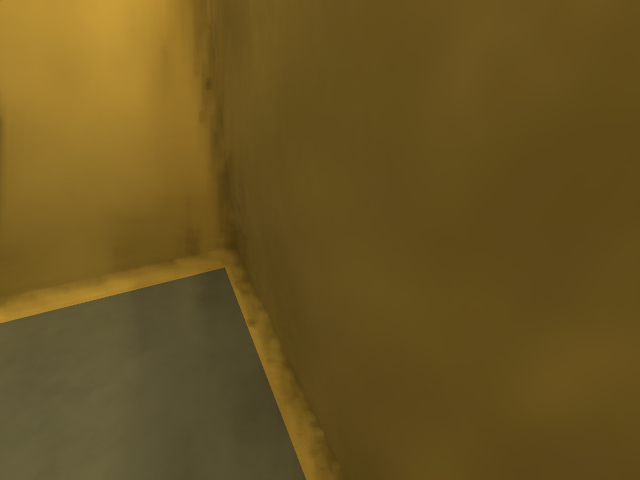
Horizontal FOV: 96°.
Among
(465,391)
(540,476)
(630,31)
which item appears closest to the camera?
(630,31)

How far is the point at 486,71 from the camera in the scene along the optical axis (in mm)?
137

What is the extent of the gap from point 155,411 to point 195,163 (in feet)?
1.89

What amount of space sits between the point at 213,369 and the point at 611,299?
68.2cm

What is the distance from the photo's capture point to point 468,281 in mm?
171

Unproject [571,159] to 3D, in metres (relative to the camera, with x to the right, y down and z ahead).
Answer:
(0.101, -0.032, 0.115)

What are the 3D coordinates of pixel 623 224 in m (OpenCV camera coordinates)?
(0.112, -0.006, 0.106)

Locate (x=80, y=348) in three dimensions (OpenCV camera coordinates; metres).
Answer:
(-0.548, 0.248, 0.658)

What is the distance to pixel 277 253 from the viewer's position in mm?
525

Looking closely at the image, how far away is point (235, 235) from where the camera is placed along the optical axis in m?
0.89

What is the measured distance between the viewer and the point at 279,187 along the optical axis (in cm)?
43.7

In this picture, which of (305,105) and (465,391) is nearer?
(465,391)

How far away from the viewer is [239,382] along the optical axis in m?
0.61

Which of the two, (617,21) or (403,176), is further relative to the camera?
(403,176)

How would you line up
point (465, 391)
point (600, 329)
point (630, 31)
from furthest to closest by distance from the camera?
point (465, 391) > point (600, 329) > point (630, 31)

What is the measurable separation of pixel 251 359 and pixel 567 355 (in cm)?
63.5

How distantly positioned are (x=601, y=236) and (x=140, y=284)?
96.5 centimetres

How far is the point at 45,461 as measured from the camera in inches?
19.03

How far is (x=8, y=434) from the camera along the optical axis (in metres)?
0.51

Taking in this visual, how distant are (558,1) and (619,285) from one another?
111mm

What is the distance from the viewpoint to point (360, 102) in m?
0.22

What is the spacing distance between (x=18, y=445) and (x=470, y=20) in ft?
2.75

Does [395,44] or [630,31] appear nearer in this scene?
[630,31]
